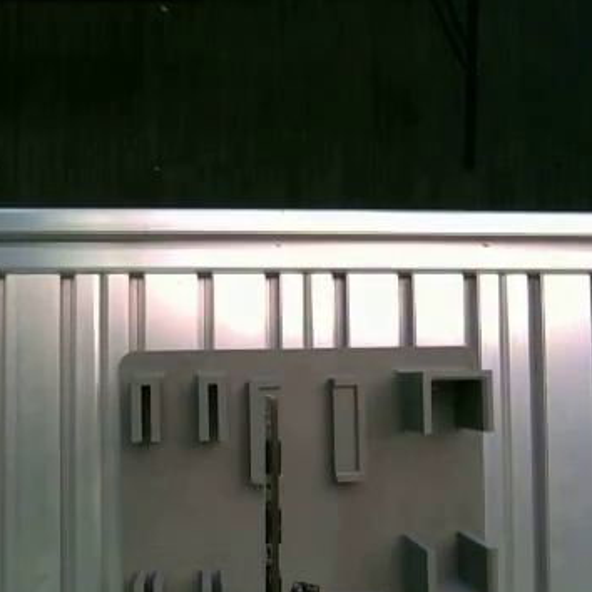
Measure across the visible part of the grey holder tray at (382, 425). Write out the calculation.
Real span ≈ 20.6 cm
Edges: (124, 520), (482, 514)
Span in pixels = √((482 - 124)² + (520 - 514)²) = 358 px
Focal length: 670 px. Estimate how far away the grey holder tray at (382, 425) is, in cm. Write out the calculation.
Distance from the camera = focal length · real span / span in pixels = 670 · 20.6 / 358 = 38.6 cm
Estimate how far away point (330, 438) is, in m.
0.38
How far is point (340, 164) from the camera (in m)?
1.20
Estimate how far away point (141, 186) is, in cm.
117.8
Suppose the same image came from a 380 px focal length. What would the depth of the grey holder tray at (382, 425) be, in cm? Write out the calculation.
Distance from the camera = focal length · real span / span in pixels = 380 · 20.6 / 358 = 21.9 cm
